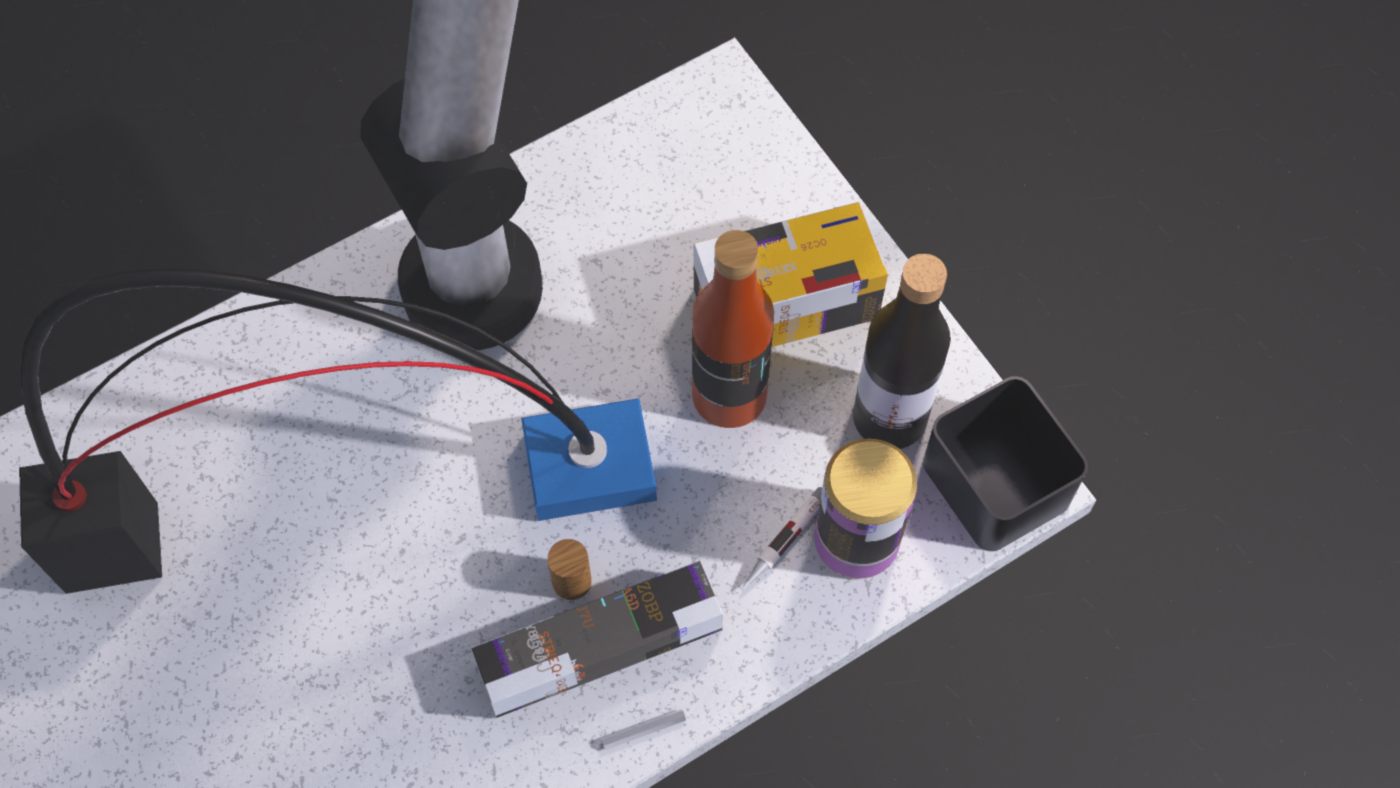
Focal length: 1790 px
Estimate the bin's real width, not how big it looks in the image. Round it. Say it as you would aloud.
Ten centimetres

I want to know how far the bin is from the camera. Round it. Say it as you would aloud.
One hundred forty centimetres

